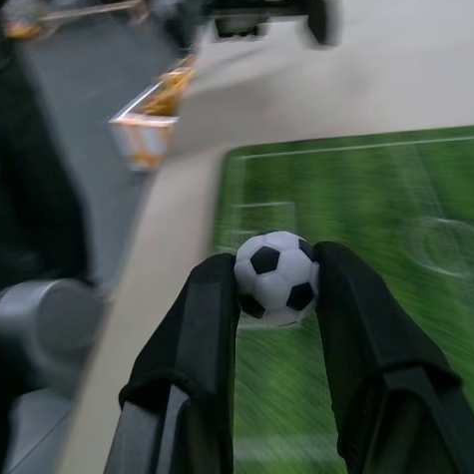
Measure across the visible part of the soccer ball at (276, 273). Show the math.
Real size ≈ 2.2 cm
Endpoints: (276, 232), (276, 326)
Size in the image = 326 - 232 = 94 px
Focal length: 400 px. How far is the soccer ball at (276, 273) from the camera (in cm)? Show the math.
Depth = focal length × real size / size in the image = 400 × 2.2 / 94 = 9.4 cm
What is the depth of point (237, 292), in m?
0.089
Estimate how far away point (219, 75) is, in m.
0.361
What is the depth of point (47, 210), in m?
0.828
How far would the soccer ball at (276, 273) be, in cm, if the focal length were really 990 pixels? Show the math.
Depth = focal length × real size / size in the image = 990 × 2.2 / 94 = 23.2 cm
